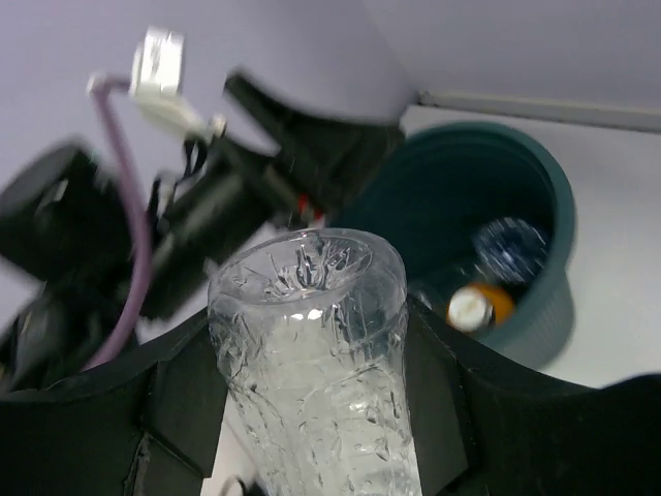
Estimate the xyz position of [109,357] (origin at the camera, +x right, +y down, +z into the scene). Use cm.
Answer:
(-11.7, 5.6, 21.4)

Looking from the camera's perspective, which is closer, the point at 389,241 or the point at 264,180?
the point at 264,180

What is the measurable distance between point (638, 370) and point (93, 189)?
20.10 inches

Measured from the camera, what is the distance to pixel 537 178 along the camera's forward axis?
0.345 meters

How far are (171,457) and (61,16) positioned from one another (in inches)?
21.32

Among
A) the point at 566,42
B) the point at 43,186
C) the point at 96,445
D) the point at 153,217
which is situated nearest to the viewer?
the point at 96,445

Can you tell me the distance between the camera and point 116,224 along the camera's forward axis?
0.218 m

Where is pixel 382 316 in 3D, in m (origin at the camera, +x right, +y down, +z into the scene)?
(0.015, 0.019, 0.119)

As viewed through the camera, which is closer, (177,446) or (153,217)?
(177,446)

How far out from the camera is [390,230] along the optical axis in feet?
1.488

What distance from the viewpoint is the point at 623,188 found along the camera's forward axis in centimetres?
50.2

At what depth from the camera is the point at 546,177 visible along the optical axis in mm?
324

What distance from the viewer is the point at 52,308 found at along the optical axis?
22.3 centimetres

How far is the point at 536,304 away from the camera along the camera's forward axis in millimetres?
286

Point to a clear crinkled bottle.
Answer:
(315, 362)

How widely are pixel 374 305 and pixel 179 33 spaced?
0.540 m

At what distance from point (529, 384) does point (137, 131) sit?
1.891ft

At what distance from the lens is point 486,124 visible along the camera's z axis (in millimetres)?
360
